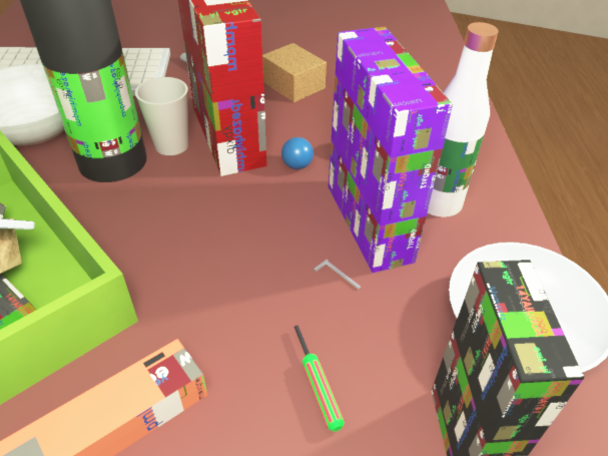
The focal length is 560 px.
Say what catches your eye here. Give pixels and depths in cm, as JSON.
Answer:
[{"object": "ball", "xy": [296, 152], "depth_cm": 71.8}, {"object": "cup", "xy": [167, 115], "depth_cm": 71.3}, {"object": "bottle", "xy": [464, 121], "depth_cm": 59.1}, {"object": "box", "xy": [384, 144], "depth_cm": 51.5}]

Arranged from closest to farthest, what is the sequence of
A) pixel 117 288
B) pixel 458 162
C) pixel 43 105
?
pixel 117 288 < pixel 458 162 < pixel 43 105

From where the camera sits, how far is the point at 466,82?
0.574 meters

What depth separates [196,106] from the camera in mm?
801

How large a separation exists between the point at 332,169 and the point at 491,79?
2.142 meters

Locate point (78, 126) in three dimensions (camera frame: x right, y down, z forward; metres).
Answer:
(-0.264, -0.119, 0.664)

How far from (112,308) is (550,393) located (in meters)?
0.390

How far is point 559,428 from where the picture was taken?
0.499 metres

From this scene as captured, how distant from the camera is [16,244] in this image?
0.588 meters

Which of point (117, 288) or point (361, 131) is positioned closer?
point (117, 288)

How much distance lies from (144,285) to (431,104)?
13.87 inches

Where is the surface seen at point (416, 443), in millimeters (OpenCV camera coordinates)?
(99, 189, 488)

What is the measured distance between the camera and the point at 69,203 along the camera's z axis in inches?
27.37

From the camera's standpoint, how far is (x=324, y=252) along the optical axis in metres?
0.646

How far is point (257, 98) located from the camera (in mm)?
674

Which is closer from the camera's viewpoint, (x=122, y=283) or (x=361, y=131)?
(x=122, y=283)

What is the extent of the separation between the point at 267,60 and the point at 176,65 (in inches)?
6.74

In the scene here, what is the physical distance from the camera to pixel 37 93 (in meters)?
0.824
